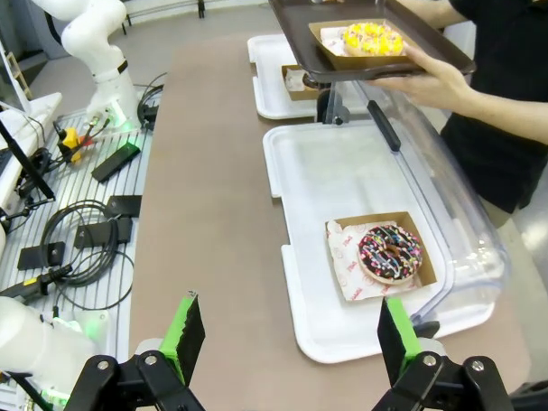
The camera is separated from the worktop at x=214, y=219 by 21.5 inches.
The Euclidean distance from point x=445, y=79 to the worktop at x=214, y=219 measures 16.3 inches.
The depth of point x=534, y=152 is 18.8 inches.
Of the two, point x=441, y=163 and point x=521, y=174, the farther is point x=521, y=174.
Of the two, point x=398, y=171 and point x=59, y=58, the one nearest the camera is point x=398, y=171.
Taking depth into account, point x=521, y=174 and point x=423, y=93 are 13.4 inches apart.
The estimated depth of point x=445, y=79 from the camera is 14.4 inches.
